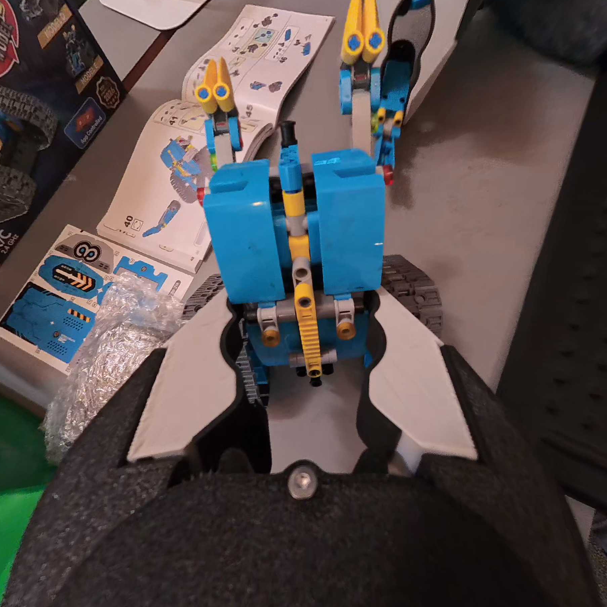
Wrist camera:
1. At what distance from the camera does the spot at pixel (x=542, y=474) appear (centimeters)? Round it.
The spot at pixel (x=542, y=474) sits about 6 centimeters away.
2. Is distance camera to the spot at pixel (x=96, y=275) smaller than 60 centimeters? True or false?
true
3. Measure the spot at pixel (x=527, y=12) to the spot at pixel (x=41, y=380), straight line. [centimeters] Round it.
Around 61 centimeters, point to point.
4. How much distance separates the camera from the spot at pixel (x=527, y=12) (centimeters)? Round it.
The depth is 28 centimeters.
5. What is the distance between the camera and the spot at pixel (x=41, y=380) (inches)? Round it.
About 10 inches from the camera.
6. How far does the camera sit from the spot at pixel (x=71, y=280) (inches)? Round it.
Roughly 11 inches.
